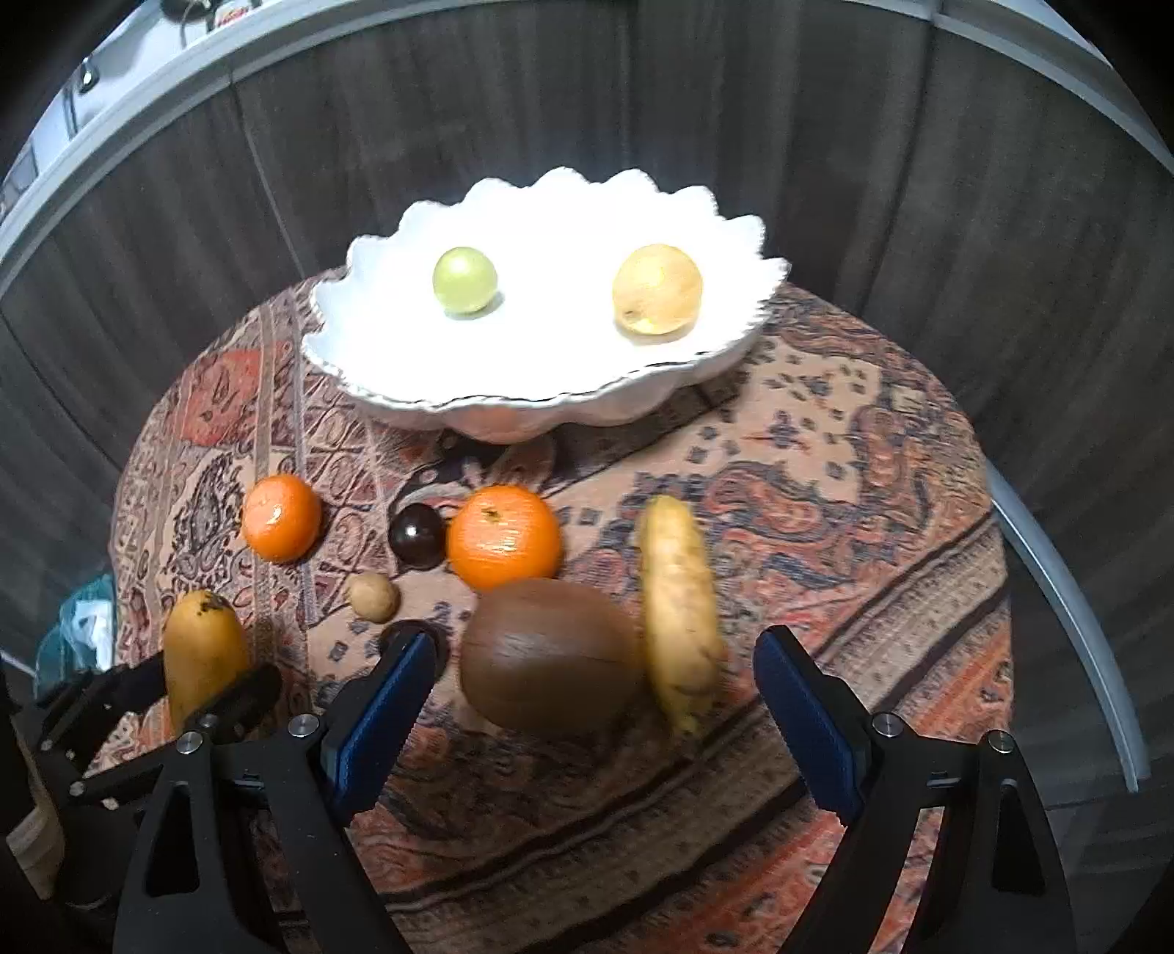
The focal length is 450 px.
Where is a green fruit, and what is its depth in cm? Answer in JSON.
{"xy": [462, 276], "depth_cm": 25.7}
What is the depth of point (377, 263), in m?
0.265
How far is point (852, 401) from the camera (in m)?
0.239
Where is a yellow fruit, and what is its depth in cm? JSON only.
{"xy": [658, 279], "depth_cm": 22.6}
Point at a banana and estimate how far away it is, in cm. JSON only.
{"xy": [682, 641], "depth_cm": 15.2}
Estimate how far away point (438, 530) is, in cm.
19.1
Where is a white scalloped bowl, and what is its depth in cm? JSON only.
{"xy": [548, 359], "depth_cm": 26.0}
